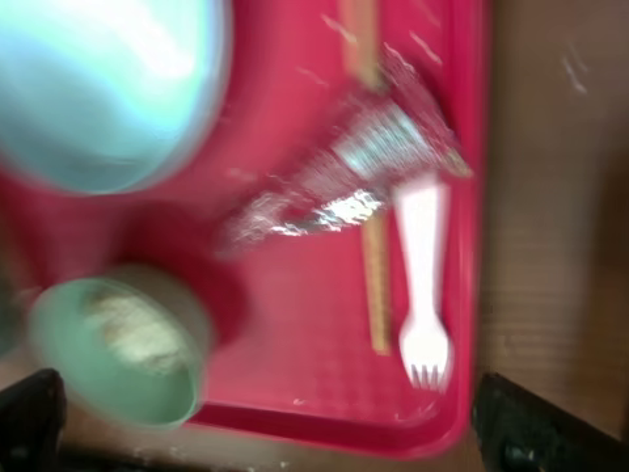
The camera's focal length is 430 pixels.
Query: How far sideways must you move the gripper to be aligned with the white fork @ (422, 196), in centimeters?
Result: right: 7.7
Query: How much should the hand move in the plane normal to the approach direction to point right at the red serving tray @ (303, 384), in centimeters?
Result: right: 2.4, down: 15.2
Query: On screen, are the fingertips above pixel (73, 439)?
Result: yes
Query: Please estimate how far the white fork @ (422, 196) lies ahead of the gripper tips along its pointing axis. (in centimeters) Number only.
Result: 13.2
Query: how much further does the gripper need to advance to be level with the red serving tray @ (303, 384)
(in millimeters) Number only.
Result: 160
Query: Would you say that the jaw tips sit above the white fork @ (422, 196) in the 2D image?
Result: no
